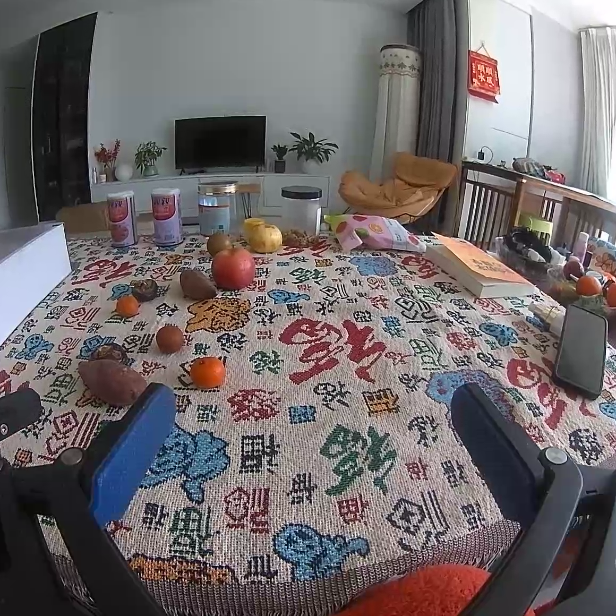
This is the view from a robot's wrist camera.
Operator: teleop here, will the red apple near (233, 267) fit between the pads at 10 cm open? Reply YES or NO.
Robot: YES
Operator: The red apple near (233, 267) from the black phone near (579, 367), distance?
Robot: They're about 49.3 cm apart.
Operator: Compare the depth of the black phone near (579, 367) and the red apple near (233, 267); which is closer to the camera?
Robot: Going with the black phone.
